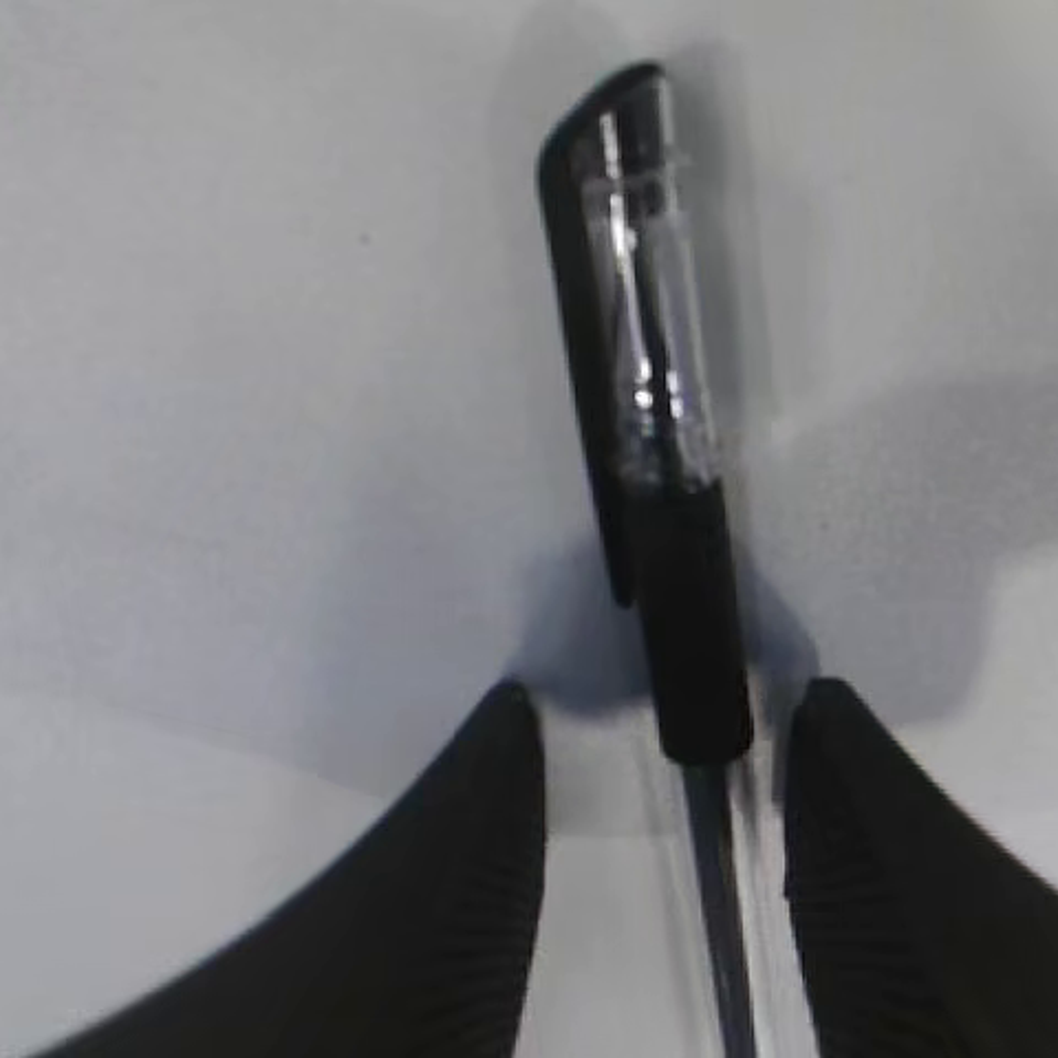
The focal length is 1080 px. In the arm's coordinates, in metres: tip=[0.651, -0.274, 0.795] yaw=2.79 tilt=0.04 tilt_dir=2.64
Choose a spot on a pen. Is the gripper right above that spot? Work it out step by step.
Pen: at (671, 510)
Spot straight below the gripper: (659, 714)
Offset right in the picture ≈ 0.000 m
Offset up in the picture ≈ 0.028 m
Picture right, in the arm's axes = (cos(yaw), sin(yaw)) = (cos(2.79), sin(2.79)) = (-0.939, 0.344)
Picture up, in the arm's axes = (-sin(yaw), cos(yaw)) = (-0.344, -0.939)
Move = offset right * picture right + offset up * picture up = 0.000 * (-0.939, 0.344) + 0.028 * (-0.344, -0.939) = (-0.010, -0.026) m
Target = tip + move = (0.651, -0.274) + (-0.010, -0.026) = (0.641, -0.300) m
Length of the move = sqrt((-0.010)^2 + (-0.026)^2) = 0.028 m
Lined up (within 0.02 m)? 0.028 >= 0.02, so no
